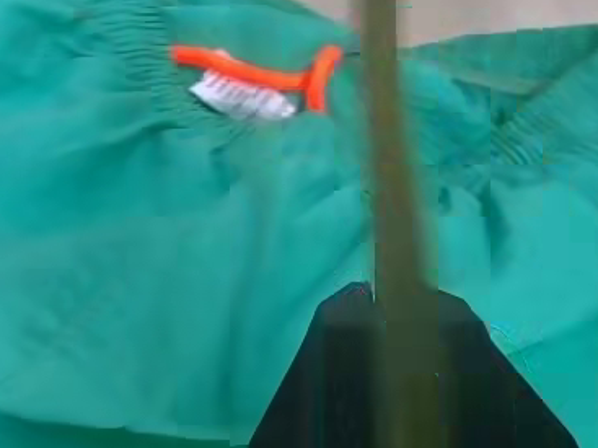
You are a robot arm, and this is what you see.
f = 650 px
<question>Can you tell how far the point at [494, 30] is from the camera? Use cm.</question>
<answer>Around 27.6 cm.</answer>
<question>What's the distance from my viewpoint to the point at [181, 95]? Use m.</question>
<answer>I'd say 0.222 m.</answer>
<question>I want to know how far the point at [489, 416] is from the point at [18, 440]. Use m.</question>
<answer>The distance is about 0.128 m.</answer>
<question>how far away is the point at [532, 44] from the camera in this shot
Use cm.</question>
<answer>That's 23.7 cm.</answer>
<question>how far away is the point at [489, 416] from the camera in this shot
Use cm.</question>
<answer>6.6 cm from the camera.</answer>
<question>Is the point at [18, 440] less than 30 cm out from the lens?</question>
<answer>yes</answer>
